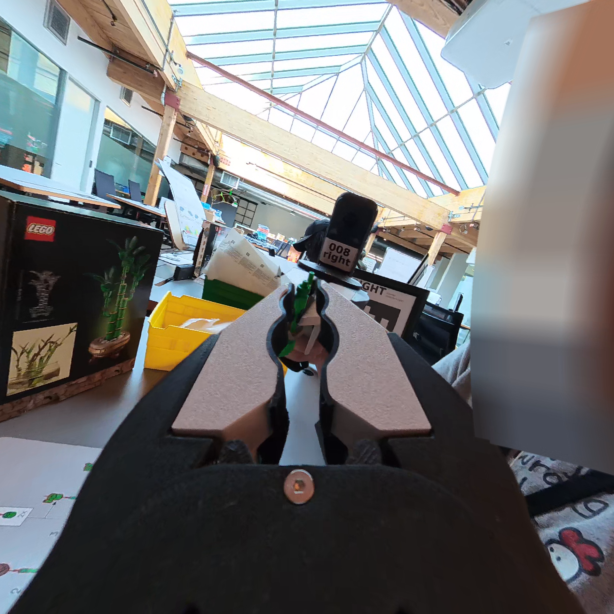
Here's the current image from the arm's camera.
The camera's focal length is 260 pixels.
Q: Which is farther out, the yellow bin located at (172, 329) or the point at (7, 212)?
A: yellow bin located at (172, 329)
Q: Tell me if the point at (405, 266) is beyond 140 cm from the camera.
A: yes
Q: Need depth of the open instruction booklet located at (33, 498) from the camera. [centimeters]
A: 25.3
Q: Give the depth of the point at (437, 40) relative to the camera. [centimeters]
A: 415.2
